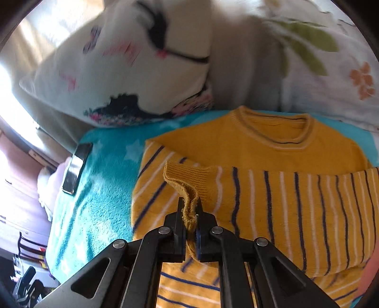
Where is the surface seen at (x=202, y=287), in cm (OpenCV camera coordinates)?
(1.8, 15.2, 12.9)

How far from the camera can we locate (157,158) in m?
0.207

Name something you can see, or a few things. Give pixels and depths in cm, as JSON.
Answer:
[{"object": "sleeve", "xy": [296, 208], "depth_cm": 13.2}, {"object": "sweater", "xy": [272, 151], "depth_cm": 17.8}]

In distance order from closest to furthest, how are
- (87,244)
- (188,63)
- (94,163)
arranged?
(188,63) → (87,244) → (94,163)

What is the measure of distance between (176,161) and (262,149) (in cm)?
12.2

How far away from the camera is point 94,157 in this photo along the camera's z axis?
0.311 metres

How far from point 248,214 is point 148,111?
207 mm

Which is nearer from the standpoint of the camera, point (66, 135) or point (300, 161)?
point (300, 161)

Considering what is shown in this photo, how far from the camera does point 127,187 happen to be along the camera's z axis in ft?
0.777

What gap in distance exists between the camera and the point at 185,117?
26.2 centimetres

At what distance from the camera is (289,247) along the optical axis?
116 millimetres

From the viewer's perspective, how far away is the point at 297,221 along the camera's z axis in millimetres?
125

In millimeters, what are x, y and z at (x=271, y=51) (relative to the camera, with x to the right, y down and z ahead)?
(131, -174, 148)

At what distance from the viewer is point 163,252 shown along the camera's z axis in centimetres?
6.6

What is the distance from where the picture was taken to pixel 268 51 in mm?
152

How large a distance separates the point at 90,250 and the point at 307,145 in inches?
16.44

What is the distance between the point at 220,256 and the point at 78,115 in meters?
0.318

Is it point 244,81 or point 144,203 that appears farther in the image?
point 244,81
